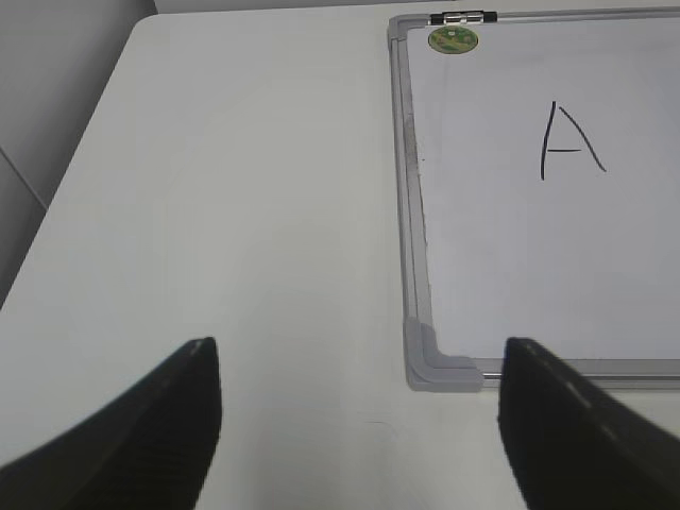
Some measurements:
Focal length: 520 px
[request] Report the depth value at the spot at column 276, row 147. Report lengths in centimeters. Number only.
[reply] 50.5
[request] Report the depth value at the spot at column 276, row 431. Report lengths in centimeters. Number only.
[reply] 33.9
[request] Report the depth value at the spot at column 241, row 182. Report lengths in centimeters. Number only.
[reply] 47.8
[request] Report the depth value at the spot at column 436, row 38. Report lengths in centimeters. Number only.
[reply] 58.9
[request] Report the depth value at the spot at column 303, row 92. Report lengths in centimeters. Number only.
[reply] 55.4
